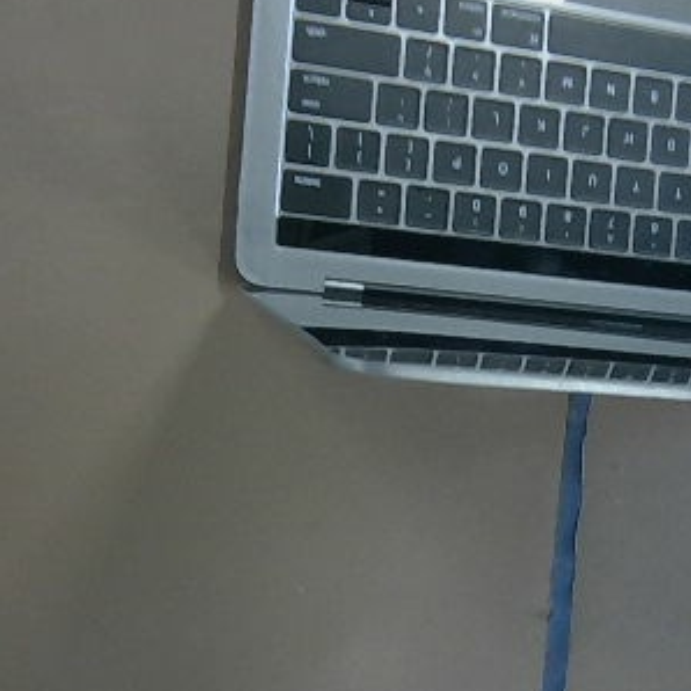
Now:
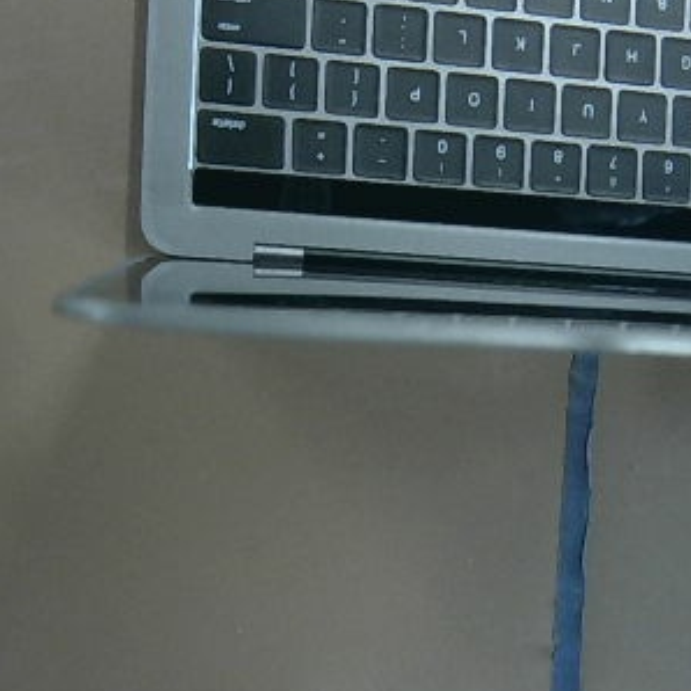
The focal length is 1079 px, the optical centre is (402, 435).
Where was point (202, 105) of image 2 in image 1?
[287, 165]
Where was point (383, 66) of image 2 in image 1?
[432, 139]
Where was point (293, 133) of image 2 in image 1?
[358, 190]
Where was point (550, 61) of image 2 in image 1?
[564, 140]
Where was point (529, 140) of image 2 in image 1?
[545, 203]
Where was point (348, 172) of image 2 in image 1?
[401, 224]
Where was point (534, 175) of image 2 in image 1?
[548, 231]
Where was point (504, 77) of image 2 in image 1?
[527, 152]
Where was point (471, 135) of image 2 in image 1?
[500, 197]
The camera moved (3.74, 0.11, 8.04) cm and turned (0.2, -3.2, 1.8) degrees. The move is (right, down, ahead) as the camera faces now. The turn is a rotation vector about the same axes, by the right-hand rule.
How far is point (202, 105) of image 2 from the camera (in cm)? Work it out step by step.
In image 1: (287, 165)
Lens distortion: small
With the camera's turn undone = (287, 165) rotated by (-0.2, 3.2, -1.8) degrees = (339, 173)
Disparity in x = 339 - 202 = 137 px
Pixels from centre = 339 - 402 = -63 px
Depth = (focal length * move right - pixels from centre * move ahead) / disparity = (1079 * 3.74 - (-63) * 8.04) / 137 = (4035.46 - (-506.52)) / 137 = 4541.98 / 137 = 33.2 cm
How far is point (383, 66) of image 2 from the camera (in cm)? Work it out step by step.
In image 1: (432, 139)
Lens distortion: small
With the camera's turn undone = (432, 139) rotated by (-0.2, 3.2, -1.8) degrees = (483, 140)
Disparity in x = 483 - 383 = 100 px
Pixels from centre = 483 - 402 = 81 px
Depth = (focal length * move right - pixels from centre * move ahead) / disparity = (1079 * 3.74 - 81 * 8.04) / 100 = (4035.46 - 651.24) / 100 = 3384.22 / 100 = 33.8 cm
